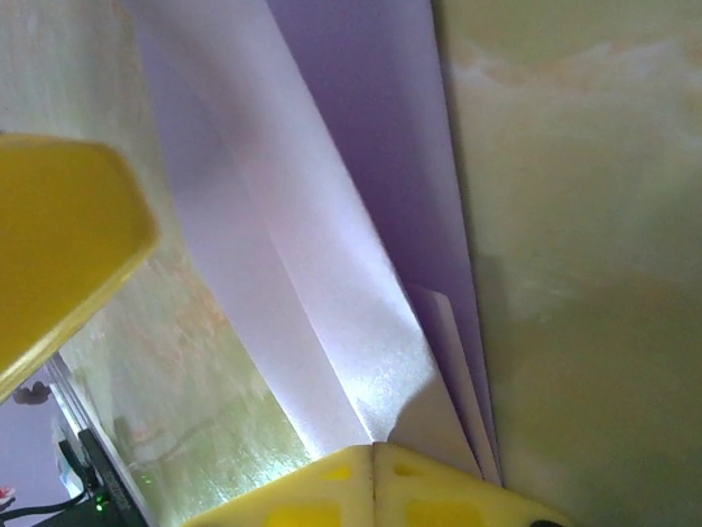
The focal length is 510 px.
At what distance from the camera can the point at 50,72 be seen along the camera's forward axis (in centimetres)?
22.0

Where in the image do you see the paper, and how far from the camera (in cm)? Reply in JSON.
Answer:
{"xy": [360, 256], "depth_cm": 8.2}

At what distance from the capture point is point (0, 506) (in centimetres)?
63.3

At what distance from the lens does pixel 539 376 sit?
63 millimetres

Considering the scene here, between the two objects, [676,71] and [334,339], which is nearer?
[676,71]

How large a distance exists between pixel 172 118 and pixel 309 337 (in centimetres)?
6.9

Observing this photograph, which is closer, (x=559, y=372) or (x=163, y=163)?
(x=559, y=372)

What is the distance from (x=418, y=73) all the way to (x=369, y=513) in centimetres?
5.7

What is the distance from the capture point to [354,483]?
0.244 ft

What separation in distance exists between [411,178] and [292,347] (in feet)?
0.180

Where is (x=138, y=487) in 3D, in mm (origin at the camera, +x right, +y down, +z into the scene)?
(-138, 145, 329)

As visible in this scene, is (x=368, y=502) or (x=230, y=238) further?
(x=230, y=238)

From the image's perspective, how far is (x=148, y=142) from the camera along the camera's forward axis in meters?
0.149

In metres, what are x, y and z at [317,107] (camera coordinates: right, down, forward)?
(-0.005, -0.025, 0.081)

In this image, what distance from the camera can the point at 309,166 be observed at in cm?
8.7

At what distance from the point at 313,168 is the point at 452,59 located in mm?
32

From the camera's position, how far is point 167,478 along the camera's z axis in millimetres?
250

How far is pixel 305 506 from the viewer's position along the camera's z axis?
0.231 feet
